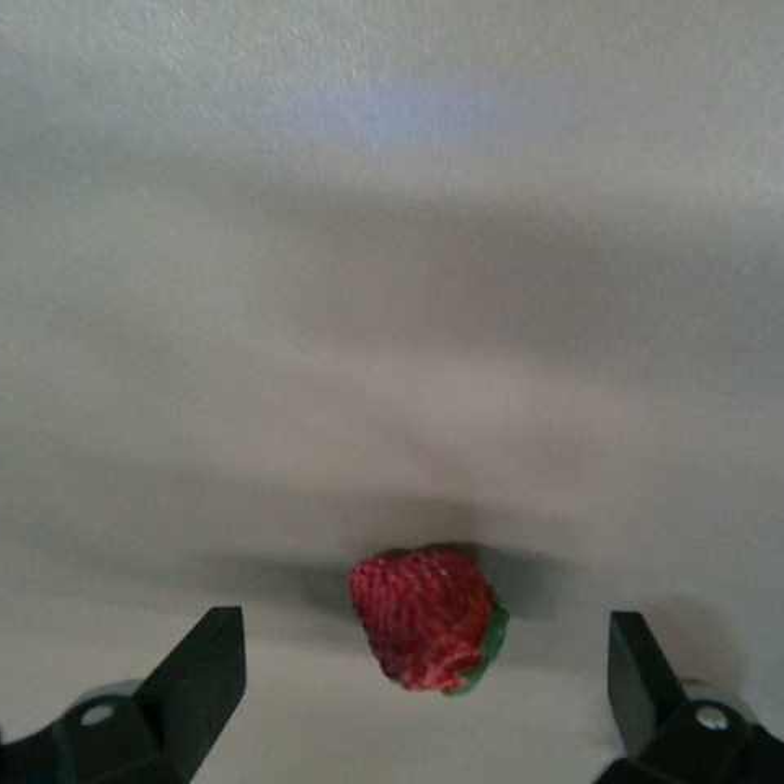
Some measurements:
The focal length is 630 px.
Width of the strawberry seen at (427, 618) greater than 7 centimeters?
no
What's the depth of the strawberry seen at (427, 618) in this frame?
Looks like 141 millimeters.
